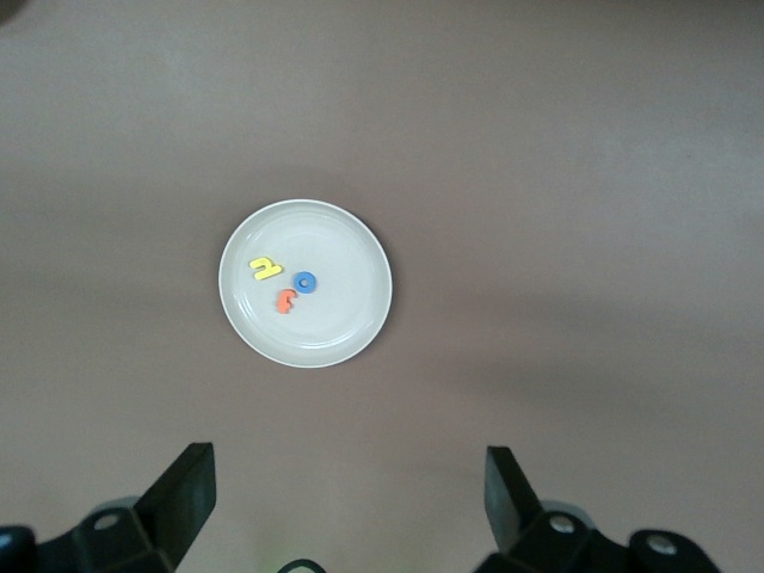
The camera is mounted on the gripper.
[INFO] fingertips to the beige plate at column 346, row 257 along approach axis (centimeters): 38.4
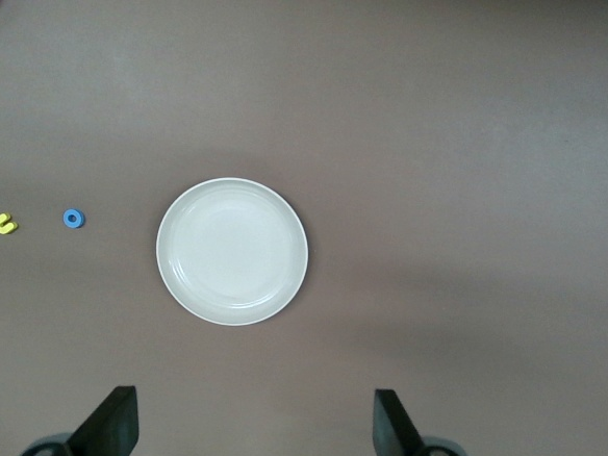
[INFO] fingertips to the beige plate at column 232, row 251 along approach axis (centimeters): 39.0
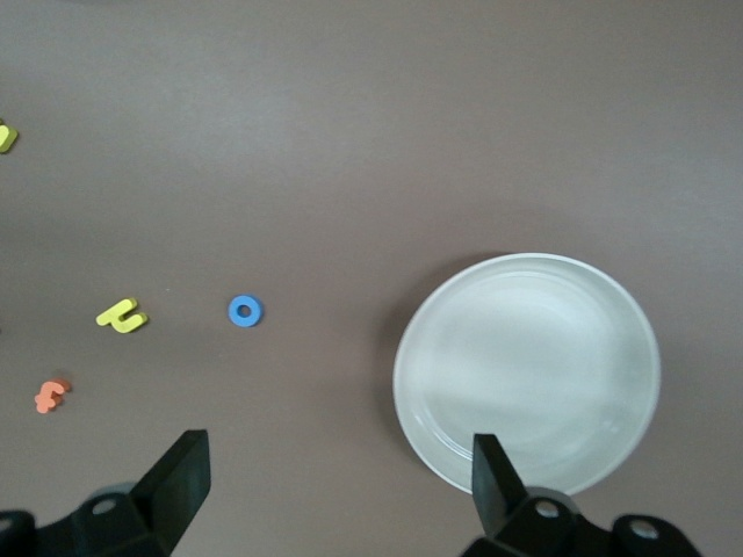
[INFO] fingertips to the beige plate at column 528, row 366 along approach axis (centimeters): 19.1
